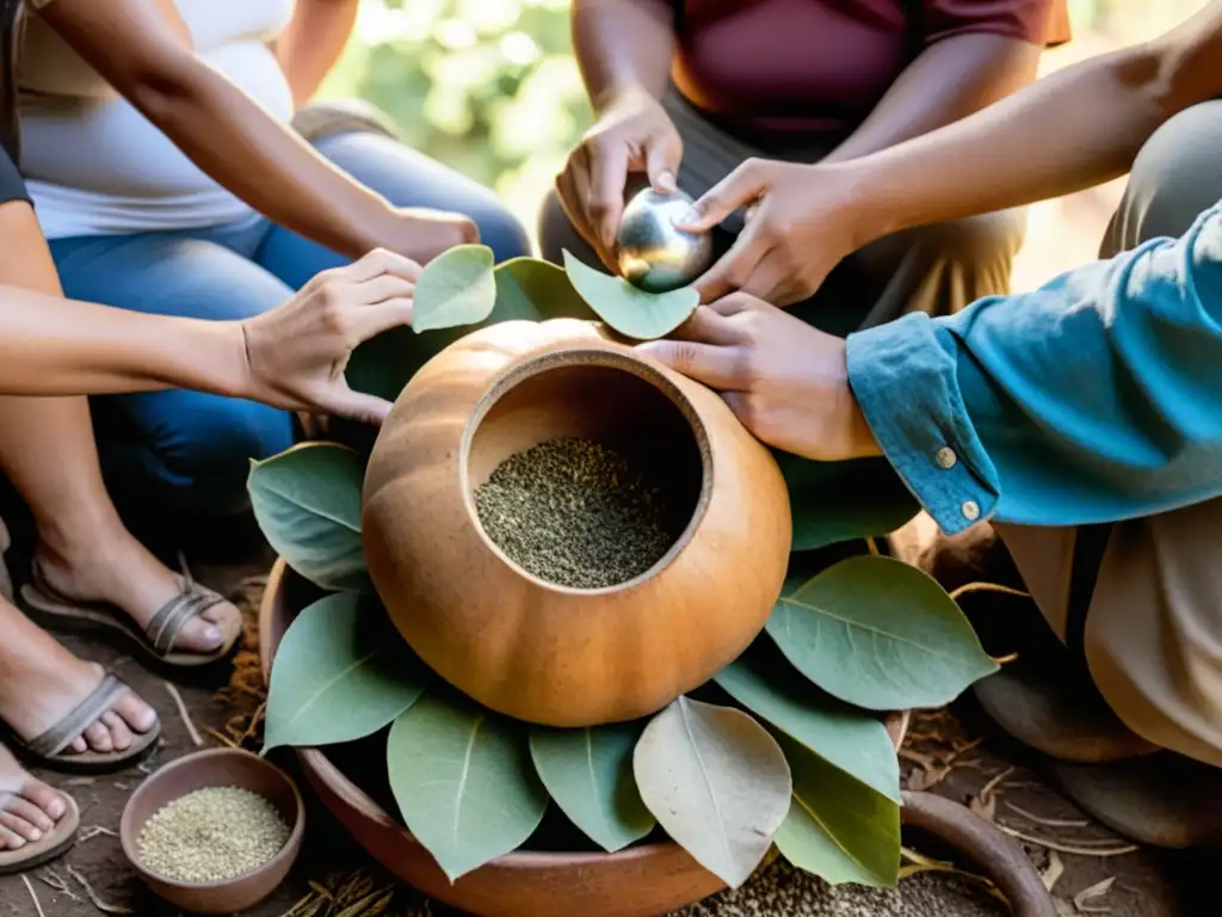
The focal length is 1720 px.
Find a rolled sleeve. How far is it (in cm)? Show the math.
Position in the image: (924, 419)
Edge pixels: (880, 326), (970, 524)
Span in the image = √((970 - 880)² + (524 - 326)²) = 217 px
True span ≈ 13.7 cm
Distance = focal length × true span / span in the image = 1720 × 13.7 / 217 = 108.6 cm
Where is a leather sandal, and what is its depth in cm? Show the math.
Position in the image: (123, 625)
Edge pixels: (20, 598), (239, 638)
Span in the image = √((239 - 20)² + (638 - 598)²) = 223 px
True span ≈ 17.8 cm
Distance = focal length × true span / span in the image = 1720 × 17.8 / 223 = 137.3 cm
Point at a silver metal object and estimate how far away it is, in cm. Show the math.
Position in the image: (660, 244)
Edge pixels: (643, 191), (676, 289)
Span in the image = √((676 - 643)² + (289 - 191)²) = 103 px
True span ≈ 6.9 cm
Distance = focal length × true span / span in the image = 1720 × 6.9 / 103 = 115.2 cm
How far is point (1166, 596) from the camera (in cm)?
115.0
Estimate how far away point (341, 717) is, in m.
1.06
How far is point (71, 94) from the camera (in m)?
1.39
